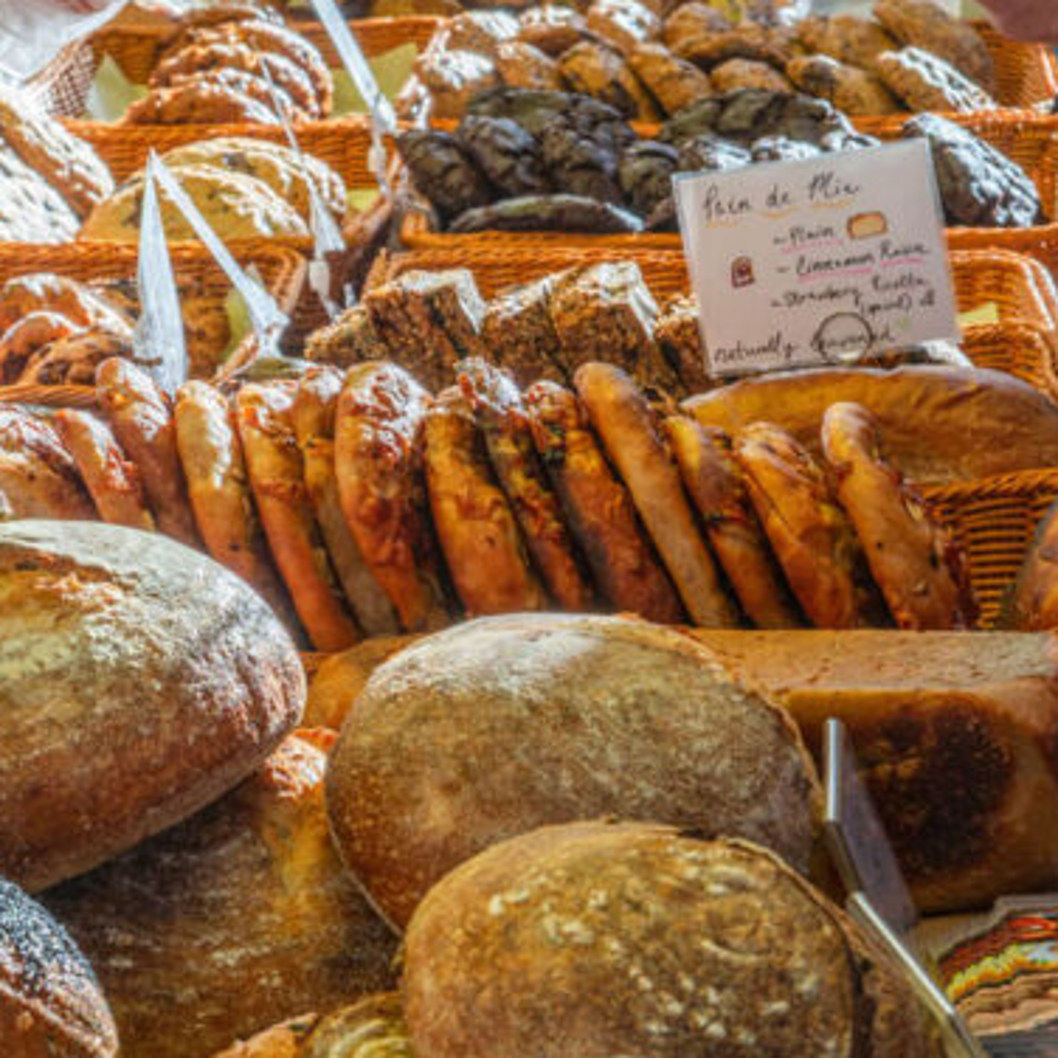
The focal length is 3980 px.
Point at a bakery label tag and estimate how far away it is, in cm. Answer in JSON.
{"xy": [820, 257], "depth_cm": 205.2}
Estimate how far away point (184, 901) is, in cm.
159.7
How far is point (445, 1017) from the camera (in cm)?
140.8
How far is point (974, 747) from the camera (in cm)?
171.8
